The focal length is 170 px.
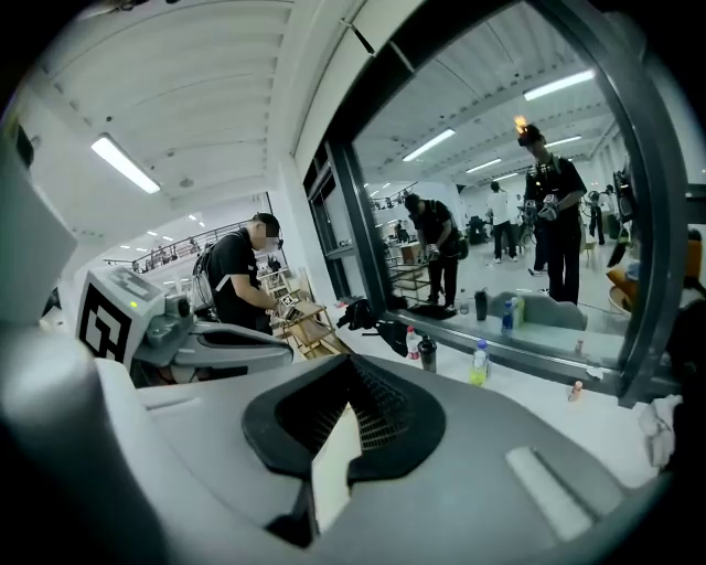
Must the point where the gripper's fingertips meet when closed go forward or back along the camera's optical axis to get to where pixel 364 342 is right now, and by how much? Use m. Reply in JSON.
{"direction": "forward", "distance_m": 1.143}

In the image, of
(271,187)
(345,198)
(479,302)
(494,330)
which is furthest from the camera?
(271,187)

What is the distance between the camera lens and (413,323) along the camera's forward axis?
1.179 m

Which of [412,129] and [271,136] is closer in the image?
[271,136]

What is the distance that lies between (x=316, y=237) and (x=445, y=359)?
1.932 meters

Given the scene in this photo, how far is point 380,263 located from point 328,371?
54.66 inches

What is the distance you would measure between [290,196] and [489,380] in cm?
250.3

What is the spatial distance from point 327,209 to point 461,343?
2.009m

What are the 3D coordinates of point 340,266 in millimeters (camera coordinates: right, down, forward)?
(-179, -186, 2251)

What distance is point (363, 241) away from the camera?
1377mm

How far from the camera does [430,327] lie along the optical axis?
1.059 metres

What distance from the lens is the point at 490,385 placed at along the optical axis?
0.534 meters

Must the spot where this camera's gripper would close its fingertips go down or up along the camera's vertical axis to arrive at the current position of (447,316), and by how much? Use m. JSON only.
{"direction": "down", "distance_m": 0.223}

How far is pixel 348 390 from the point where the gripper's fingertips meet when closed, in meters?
0.022

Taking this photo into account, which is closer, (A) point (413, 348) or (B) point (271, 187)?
(A) point (413, 348)

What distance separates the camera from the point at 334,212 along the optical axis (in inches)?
75.32

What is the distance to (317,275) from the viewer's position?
2189 mm

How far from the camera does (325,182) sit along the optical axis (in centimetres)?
153.1

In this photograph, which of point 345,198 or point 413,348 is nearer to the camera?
point 413,348

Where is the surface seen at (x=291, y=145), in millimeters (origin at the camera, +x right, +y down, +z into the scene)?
(-793, -1738, 1733)

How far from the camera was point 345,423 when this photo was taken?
627 millimetres

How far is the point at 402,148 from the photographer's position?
114.21 inches

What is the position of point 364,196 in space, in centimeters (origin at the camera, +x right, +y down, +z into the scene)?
(9.5, -71.1, 133.8)

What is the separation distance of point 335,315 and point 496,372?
1673 millimetres

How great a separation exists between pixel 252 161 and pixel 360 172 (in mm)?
2146

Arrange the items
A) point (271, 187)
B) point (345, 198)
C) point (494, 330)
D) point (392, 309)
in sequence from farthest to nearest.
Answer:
point (271, 187), point (392, 309), point (345, 198), point (494, 330)

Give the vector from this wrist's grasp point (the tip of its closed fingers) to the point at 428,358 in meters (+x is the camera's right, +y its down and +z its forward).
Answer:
(0.355, 0.308, 0.590)
